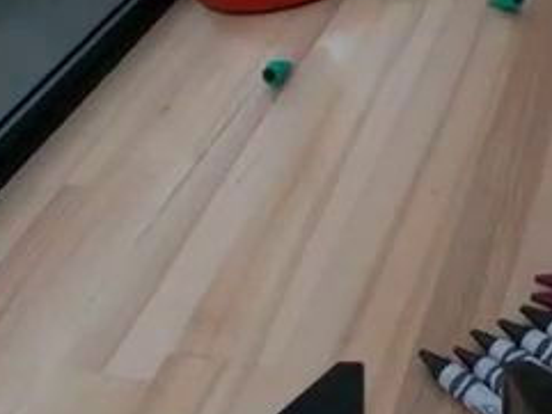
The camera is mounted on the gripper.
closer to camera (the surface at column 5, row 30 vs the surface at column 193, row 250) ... surface at column 193, row 250
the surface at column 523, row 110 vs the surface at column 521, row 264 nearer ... surface at column 521, row 264
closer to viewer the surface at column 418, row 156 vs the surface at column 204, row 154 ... surface at column 418, row 156
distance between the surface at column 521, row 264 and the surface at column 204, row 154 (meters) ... 0.18
